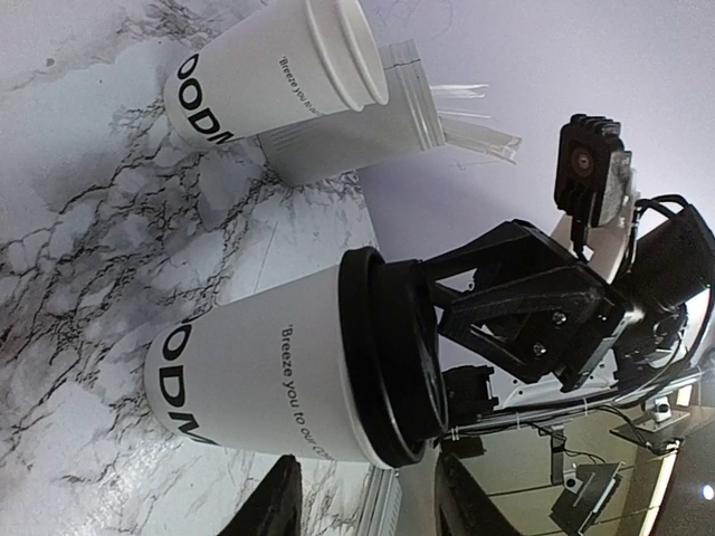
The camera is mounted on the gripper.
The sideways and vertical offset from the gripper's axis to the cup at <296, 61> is 3.6 cm left and 11.5 cm up.
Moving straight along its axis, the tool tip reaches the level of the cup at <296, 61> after 13.5 cm.
